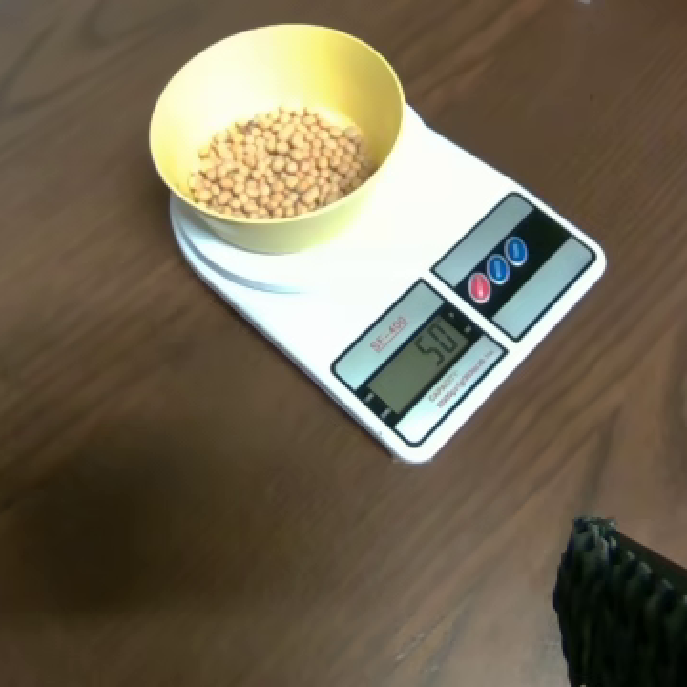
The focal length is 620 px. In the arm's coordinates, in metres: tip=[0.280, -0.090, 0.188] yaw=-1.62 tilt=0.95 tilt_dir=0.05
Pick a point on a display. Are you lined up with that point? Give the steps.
Display: at (436, 346)
Where the gripper would land if lowered vertically: (331, 631)
Gap right in the picture ~ 0.055 m
Gap up in the picture ~ 0.123 m
Picture right, in the arm's axes = (cos(yaw), sin(yaw)) = (cos(-1.62), sin(-1.62)) = (-0.049, -0.999)
Picture up, in the arm's axes = (-sin(yaw), cos(yaw)) = (0.999, -0.049)
Move = gap right * picture right + gap up * picture up = 0.055 * (-0.049, -0.999) + 0.123 * (0.999, -0.049) = (0.120, -0.061) m
Target = tip + move = (0.280, -0.090) + (0.120, -0.061) = (0.400, -0.151) m
Distance to move = sqrt(0.120**2 + (-0.061)**2) = 0.135 m
Lined up (within 0.02 m)? 0.135 >= 0.02, so no
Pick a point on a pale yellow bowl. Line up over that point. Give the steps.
Pale yellow bowl: at (292, 63)
Where the gripper would land if lowered vertically: (331, 631)
Gap right in the picture ~ -0.007 m
Gap up in the picture ~ 0.263 m
Picture right, in the arm's axes = (cos(yaw), sin(yaw)) = (cos(-1.62), sin(-1.62)) = (-0.049, -0.999)
Picture up, in the arm's axes = (-sin(yaw), cos(yaw)) = (0.999, -0.049)
Move = gap right * picture right + gap up * picture up = -0.007 * (-0.049, -0.999) + 0.263 * (0.999, -0.049) = (0.263, -0.006) m
Target = tip + move = (0.280, -0.090) + (0.263, -0.006) = (0.543, -0.096) m
Distance to move = sqrt(0.263**2 + (-0.006)**2) = 0.263 m
Lined up before the move (within 0.02 m)? 0.263 >= 0.02, so no
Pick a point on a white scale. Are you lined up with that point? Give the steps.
White scale: at (407, 312)
Where the gripper would land if lowered vertically: (331, 631)
Gap right in the picture ~ 0.043 m
Gap up in the picture ~ 0.140 m
Picture right, in the arm's axes = (cos(yaw), sin(yaw)) = (cos(-1.62), sin(-1.62)) = (-0.049, -0.999)
Picture up, in the arm's axes = (-sin(yaw), cos(yaw)) = (0.999, -0.049)
Move = gap right * picture right + gap up * picture up = 0.043 * (-0.049, -0.999) + 0.140 * (0.999, -0.049) = (0.138, -0.050) m
Target = tip + move = (0.280, -0.090) + (0.138, -0.050) = (0.418, -0.140) m
Distance to move = sqrt(0.138**2 + (-0.050)**2) = 0.147 m
Lined up (within 0.02 m)? 0.147 >= 0.02, so no
